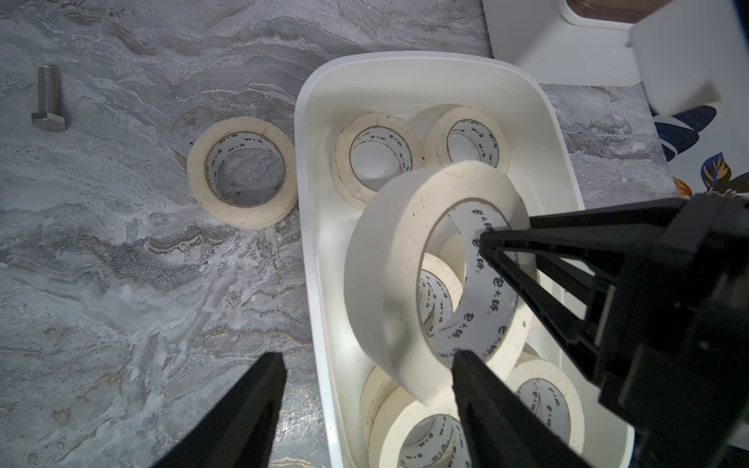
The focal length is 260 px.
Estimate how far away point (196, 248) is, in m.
0.289
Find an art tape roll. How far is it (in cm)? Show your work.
Location: (235, 133)
Opposite edges: (237, 117), (245, 228)
Size in pixels = sqrt((245 - 237)^2 + (228 - 117)^2) = 111 px
Physical size ≈ 11.6 cm
Distance from the camera = focal length * physical size / size in pixels = 260 * 11.6 / 111 = 27.2 cm
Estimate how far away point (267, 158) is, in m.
0.325
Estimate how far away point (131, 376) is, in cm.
25.6
